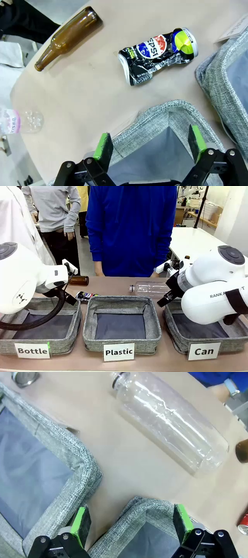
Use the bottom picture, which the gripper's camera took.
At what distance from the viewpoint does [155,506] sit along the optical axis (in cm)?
17.2

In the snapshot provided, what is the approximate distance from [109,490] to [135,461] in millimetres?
66

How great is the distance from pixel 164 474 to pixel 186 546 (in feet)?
0.64

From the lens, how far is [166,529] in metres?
0.24

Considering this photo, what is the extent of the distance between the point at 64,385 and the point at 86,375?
0.05m

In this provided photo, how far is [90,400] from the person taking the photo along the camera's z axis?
273mm

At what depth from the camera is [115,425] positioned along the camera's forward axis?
0.27 m

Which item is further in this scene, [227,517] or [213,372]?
[213,372]

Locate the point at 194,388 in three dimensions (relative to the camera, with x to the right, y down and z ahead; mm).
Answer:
(166, -184, 311)

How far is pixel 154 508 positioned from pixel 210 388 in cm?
35.4

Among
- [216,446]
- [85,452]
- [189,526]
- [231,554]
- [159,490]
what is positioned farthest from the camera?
[159,490]

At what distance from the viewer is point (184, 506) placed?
264 millimetres

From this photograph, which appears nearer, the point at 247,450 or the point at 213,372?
the point at 247,450

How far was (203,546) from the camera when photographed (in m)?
0.08

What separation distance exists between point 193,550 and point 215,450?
0.19 m

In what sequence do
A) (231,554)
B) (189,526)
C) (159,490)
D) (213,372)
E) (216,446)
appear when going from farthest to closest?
1. (213,372)
2. (159,490)
3. (216,446)
4. (189,526)
5. (231,554)

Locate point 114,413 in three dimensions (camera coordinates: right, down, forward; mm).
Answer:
(-18, -95, 274)

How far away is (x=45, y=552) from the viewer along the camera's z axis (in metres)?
0.07

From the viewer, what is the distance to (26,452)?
0.782ft

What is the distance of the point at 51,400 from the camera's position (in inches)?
10.40

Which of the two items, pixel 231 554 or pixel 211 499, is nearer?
pixel 231 554

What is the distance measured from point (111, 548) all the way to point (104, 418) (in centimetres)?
21.1

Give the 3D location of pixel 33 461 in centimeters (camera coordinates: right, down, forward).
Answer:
(-15.6, -0.7, 23.8)
